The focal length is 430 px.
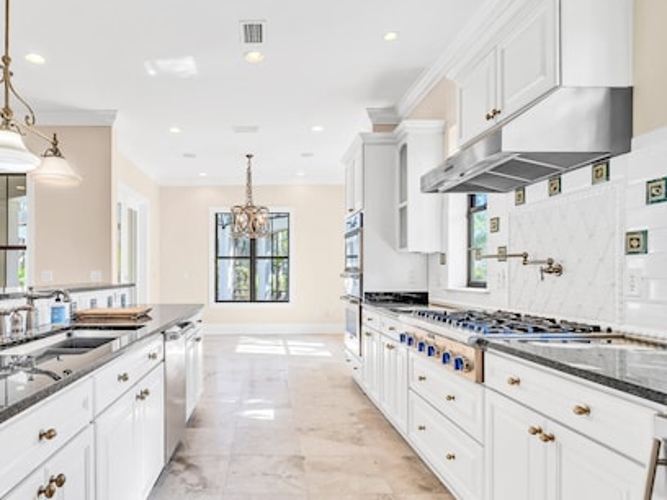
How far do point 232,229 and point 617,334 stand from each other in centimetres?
532

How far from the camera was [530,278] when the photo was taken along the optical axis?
2.70 metres

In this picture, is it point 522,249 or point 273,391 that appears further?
point 273,391

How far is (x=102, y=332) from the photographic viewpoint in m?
2.12

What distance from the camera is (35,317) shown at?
1.93 meters

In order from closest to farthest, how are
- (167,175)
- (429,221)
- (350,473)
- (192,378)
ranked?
(350,473) → (192,378) → (429,221) → (167,175)

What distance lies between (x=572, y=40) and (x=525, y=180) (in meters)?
0.81

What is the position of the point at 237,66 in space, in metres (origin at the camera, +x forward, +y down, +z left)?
(3.59, -1.54, 0.84)

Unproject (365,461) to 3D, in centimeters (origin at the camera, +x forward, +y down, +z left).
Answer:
(268, 135, -18)

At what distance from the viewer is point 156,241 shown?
753 cm

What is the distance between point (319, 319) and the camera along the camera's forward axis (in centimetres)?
809

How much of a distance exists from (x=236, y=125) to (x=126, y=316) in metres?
3.18

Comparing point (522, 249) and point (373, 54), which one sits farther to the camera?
point (373, 54)

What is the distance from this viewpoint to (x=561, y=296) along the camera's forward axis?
2.43m

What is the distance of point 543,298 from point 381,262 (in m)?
1.89

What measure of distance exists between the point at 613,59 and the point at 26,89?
4576 mm

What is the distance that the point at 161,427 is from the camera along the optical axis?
2149 mm

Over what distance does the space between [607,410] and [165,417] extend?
2017mm

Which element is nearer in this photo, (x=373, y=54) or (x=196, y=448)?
(x=196, y=448)

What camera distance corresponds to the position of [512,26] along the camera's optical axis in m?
2.34

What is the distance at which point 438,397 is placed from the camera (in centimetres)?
235

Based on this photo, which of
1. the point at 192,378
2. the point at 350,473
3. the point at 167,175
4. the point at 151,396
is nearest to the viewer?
the point at 151,396

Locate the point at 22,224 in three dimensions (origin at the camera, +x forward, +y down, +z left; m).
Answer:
(4.56, -0.30, 3.68)
